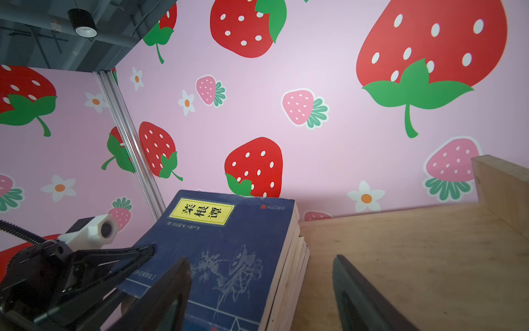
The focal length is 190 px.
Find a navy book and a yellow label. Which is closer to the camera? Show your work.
Navy book: at (232, 233), depth ≈ 20.9 cm
Yellow label: at (195, 210), depth ≈ 24.9 cm
Depths: 20.9 < 24.9
Answer: navy book
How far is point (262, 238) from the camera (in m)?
0.19
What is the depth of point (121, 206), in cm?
58.4
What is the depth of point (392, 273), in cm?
17.0
